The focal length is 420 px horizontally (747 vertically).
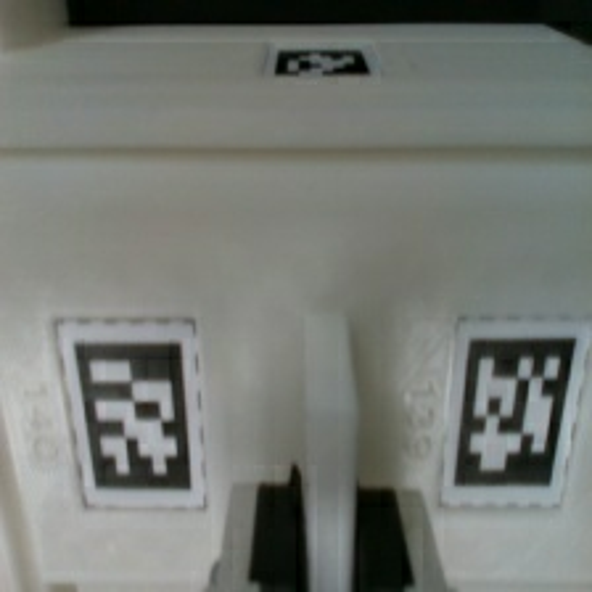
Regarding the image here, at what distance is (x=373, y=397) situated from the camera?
7.4 cm

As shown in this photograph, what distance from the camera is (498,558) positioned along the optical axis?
0.313 feet

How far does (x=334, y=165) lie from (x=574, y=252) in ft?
0.147

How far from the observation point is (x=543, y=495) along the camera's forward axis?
90 mm

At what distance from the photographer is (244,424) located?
0.251ft

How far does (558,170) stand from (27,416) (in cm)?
9.8

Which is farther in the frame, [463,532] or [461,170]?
[463,532]

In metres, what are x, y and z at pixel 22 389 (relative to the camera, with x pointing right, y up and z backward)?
(-0.050, -0.010, -0.075)

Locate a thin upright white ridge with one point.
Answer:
[321, 397]

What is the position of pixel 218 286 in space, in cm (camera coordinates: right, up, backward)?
(-1.4, 0.0, -7.0)

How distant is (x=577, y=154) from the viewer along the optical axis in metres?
0.072

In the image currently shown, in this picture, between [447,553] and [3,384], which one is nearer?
[3,384]

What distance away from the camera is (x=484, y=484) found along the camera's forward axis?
0.090 metres

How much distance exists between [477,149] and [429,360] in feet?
0.080

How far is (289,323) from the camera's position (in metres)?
0.071

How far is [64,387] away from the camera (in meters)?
0.075

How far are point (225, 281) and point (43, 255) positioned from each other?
3.0cm
